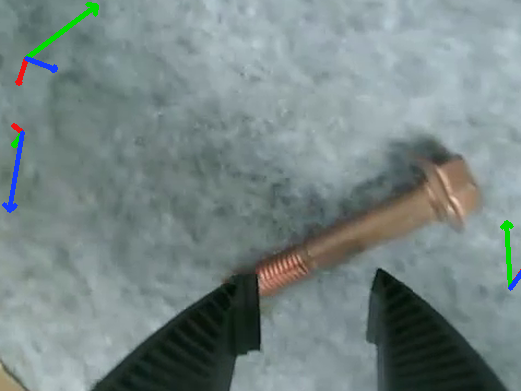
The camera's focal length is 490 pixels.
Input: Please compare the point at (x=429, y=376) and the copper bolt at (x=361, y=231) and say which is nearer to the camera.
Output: point at (x=429, y=376)
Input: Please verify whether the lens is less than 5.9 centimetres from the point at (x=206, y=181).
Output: no
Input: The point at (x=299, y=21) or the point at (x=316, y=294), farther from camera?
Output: point at (x=316, y=294)
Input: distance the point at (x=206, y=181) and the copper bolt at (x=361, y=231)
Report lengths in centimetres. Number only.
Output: 4.5
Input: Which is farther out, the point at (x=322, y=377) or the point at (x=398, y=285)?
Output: point at (x=322, y=377)
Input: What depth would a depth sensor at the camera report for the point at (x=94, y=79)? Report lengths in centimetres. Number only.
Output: 13.1
